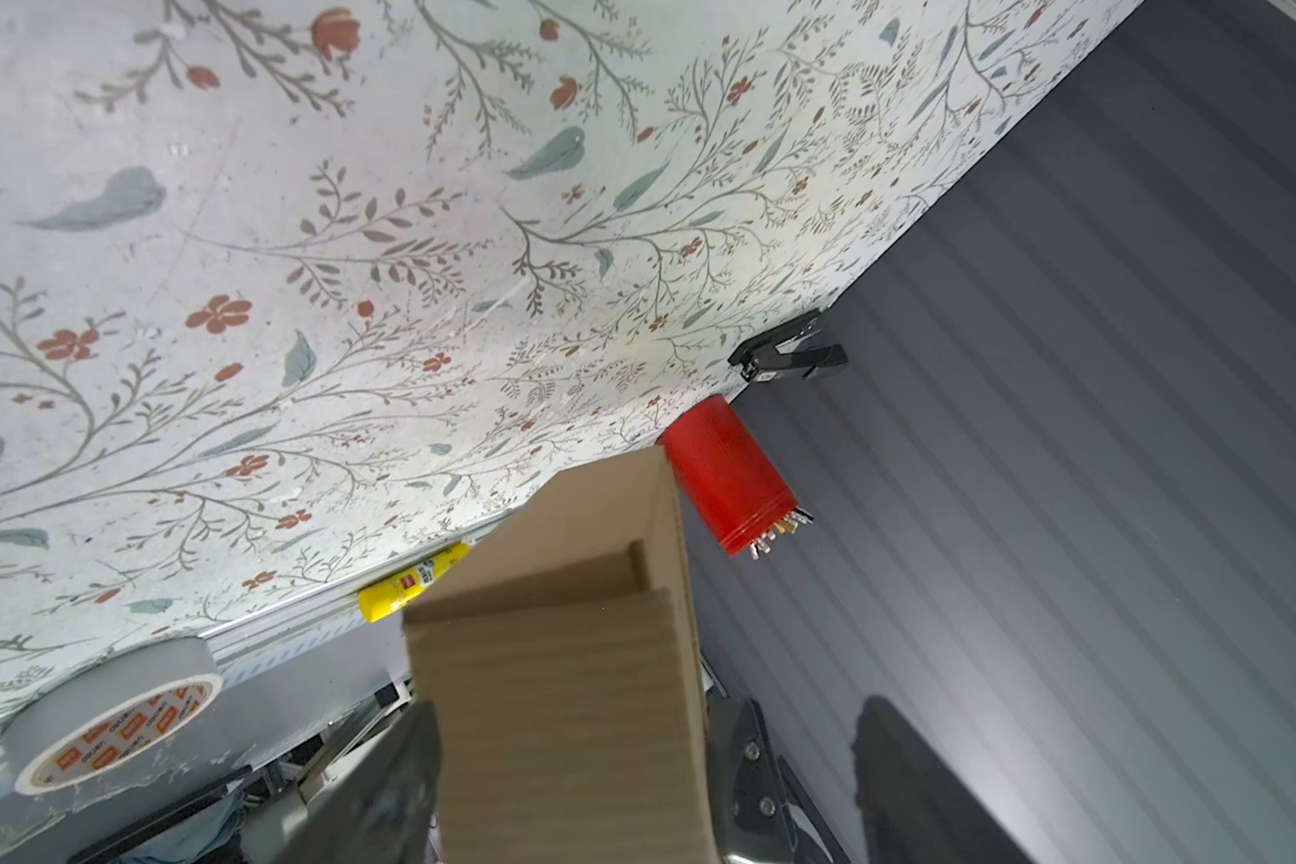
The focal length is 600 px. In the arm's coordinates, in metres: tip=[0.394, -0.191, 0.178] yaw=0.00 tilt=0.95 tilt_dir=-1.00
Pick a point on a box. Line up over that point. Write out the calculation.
Box: at (553, 635)
Going straight down, the gripper lands at: (236, 87)
Gap right in the image ≈ -0.006 m (measured parallel to the ground, though from here the point appears right of the landing spot)
Gap up in the image ≈ -0.012 m
Image right, in the arm's axes = (cos(yaw), sin(yaw)) = (cos(0.00), sin(0.00)) = (1.000, 0.000)
Image up, in the arm's axes = (-sin(yaw), cos(yaw)) = (0.000, 1.000)
Move = gap right × image right + gap up × image up = -0.006 × (1.000, 0.000) + (-0.012) × (0.000, 1.000) = (-0.006, -0.012) m
Goal = tip + move = (0.394, -0.191) + (-0.006, -0.012) = (0.388, -0.203) m
Length of the move = √((-0.006)² + (-0.012)²) = 0.013 m
Lined up to begin with (within 0.02 m)? 0.013 < 0.02, so yes
